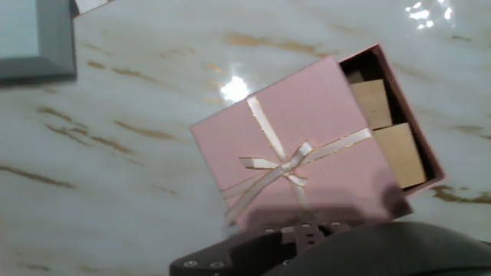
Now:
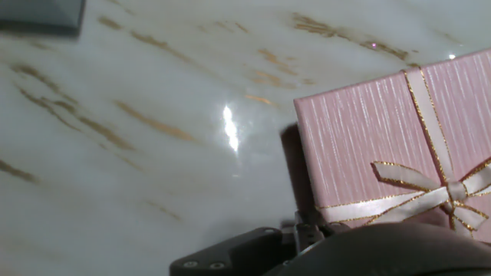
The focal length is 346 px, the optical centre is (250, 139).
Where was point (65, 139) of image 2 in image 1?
[85, 153]
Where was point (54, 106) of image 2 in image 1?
[72, 133]
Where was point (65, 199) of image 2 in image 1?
[95, 194]
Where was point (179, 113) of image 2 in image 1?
[159, 121]
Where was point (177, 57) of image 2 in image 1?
[150, 81]
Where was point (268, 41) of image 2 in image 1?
[212, 56]
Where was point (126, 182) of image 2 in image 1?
[133, 174]
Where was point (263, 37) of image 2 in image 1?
[208, 54]
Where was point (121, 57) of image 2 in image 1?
[110, 88]
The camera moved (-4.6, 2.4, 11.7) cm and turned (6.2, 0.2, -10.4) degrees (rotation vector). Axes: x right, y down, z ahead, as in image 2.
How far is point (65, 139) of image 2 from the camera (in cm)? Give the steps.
In image 1: (85, 153)
Lens distortion: small
With the camera's turn undone = (85, 153) rotated by (-6.2, -0.2, 10.4) degrees = (79, 160)
Disparity in y = 160 - 139 = 21 px
Pixels from centre = 160 - 139 = 21 px
Depth = (focal length * move down - pixels from centre * move ahead) / disparity = (346 * 2.4 - 21 * 11.7) / 21 = (830.4 - 245.7) / 21 = 584.7 / 21 = 27.8 cm
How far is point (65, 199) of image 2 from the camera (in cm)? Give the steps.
In image 1: (95, 194)
Lens distortion: small
With the camera's turn undone = (95, 194) rotated by (-6.2, -0.2, 10.4) degrees = (80, 203)
Disparity in x = 80 - 65 = 15 px
Pixels from centre = 80 - 250 = -170 px
Depth = (focal length * move right - pixels from centre * move ahead) / disparity = (346 * (-4.6) - (-170) * 11.7) / 15 = (-1591.6 - (-1989)) / 15 = 397.4 / 15 = 26.5 cm
